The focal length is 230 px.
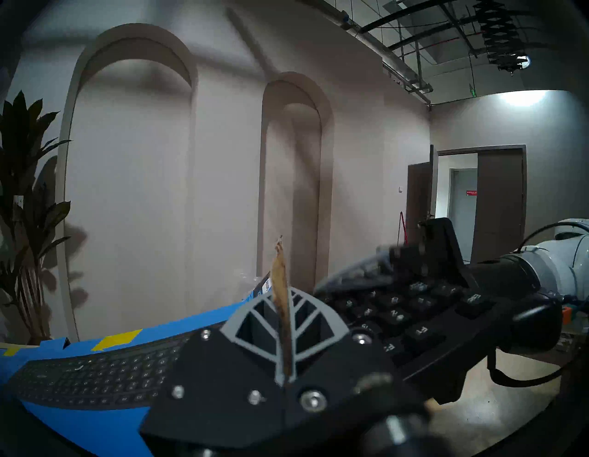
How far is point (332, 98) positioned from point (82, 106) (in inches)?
80.43

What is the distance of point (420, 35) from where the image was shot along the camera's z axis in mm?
2898

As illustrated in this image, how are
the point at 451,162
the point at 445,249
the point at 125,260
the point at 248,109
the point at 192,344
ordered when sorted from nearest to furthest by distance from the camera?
1. the point at 192,344
2. the point at 445,249
3. the point at 125,260
4. the point at 248,109
5. the point at 451,162

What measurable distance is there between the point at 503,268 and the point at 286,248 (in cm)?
202.4

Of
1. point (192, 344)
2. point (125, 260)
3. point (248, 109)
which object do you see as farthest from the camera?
point (248, 109)

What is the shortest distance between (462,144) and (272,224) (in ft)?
11.70

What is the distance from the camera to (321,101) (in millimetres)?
2122

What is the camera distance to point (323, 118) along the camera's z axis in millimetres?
2226

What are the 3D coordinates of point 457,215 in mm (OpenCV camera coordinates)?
(3488, -250, 4309)

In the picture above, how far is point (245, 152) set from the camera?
1.63m

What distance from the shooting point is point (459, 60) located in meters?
3.51

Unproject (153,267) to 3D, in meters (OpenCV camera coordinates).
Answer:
(-0.962, 0.283, 1.488)

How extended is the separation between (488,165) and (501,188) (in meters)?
0.41

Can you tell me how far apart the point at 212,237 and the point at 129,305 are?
74.9cm

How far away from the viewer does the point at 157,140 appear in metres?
1.43

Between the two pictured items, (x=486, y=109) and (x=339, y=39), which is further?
(x=486, y=109)

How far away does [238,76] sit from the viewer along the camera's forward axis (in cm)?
153.9

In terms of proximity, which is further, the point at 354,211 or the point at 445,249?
the point at 354,211

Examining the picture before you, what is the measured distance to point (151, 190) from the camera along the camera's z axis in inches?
56.94

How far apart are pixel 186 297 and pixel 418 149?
3.99 metres

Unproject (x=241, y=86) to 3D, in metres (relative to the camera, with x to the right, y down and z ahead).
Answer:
(-0.360, -1.040, 1.560)

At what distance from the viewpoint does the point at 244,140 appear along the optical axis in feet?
5.30

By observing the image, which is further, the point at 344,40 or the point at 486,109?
the point at 486,109
